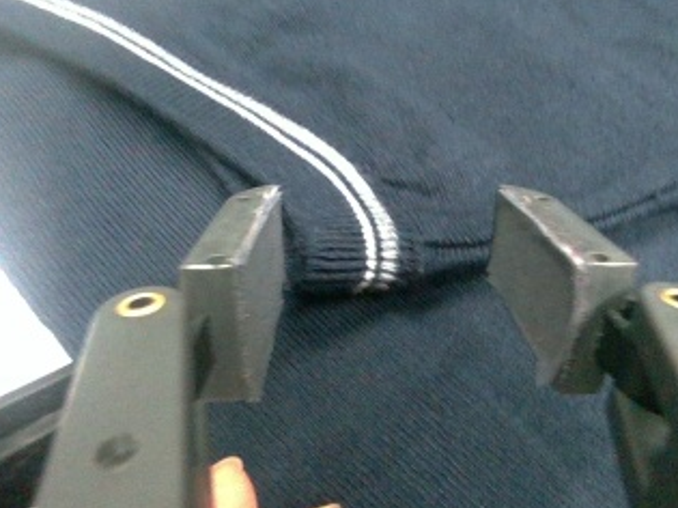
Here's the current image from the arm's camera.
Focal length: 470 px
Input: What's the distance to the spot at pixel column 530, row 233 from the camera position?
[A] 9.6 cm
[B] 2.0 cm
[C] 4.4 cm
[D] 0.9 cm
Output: [A] 9.6 cm
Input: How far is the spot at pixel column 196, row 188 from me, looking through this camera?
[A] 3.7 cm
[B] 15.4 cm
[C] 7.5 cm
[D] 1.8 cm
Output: [B] 15.4 cm
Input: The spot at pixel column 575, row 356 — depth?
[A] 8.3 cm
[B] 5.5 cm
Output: [A] 8.3 cm
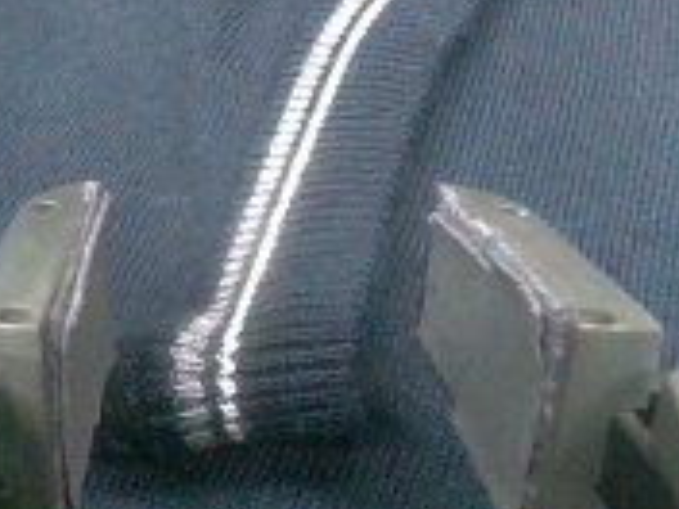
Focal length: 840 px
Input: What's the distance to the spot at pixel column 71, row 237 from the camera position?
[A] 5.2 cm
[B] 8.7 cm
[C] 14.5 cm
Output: [B] 8.7 cm
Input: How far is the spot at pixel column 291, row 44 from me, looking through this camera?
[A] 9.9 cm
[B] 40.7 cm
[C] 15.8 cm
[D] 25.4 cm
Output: [C] 15.8 cm
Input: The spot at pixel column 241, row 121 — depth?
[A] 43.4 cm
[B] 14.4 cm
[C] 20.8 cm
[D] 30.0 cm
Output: [B] 14.4 cm
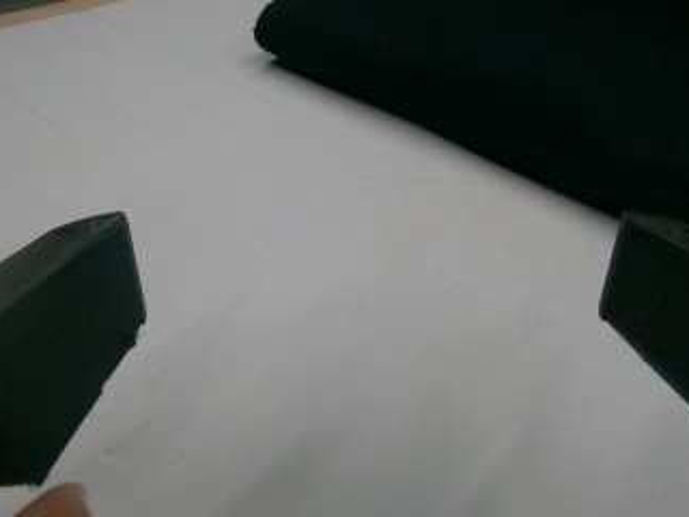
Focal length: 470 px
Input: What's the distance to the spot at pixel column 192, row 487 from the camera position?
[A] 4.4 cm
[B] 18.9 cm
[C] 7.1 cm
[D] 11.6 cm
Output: [D] 11.6 cm
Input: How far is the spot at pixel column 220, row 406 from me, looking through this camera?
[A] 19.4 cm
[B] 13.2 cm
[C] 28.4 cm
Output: [B] 13.2 cm
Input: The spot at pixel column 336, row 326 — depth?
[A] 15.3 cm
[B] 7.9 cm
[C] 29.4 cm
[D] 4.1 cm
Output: [A] 15.3 cm
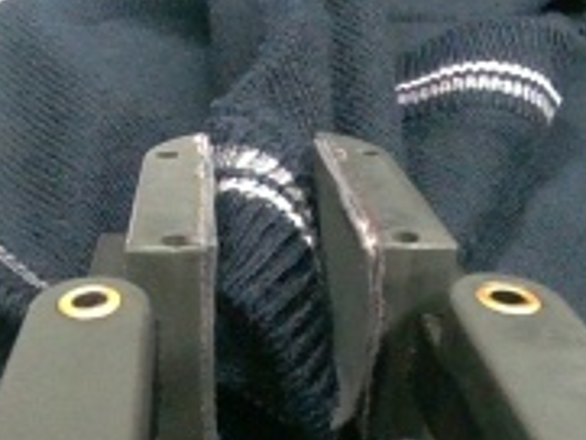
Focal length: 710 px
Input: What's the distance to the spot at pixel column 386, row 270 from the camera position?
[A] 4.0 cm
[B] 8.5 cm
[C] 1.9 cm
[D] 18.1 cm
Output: [B] 8.5 cm
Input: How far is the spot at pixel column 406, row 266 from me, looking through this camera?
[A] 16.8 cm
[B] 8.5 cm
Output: [B] 8.5 cm
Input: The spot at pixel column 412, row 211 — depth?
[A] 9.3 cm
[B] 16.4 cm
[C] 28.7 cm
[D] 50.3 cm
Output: [A] 9.3 cm
